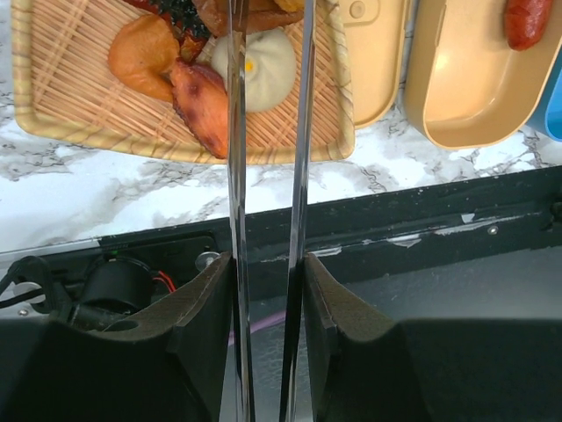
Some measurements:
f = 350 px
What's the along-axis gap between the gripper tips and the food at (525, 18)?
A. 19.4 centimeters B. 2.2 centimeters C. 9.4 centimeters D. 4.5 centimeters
A.
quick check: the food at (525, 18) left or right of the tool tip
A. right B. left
A.
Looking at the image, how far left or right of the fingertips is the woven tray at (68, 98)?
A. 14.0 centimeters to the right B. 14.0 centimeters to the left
B.
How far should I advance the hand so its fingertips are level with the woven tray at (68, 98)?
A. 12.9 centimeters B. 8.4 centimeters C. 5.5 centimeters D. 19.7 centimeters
A.
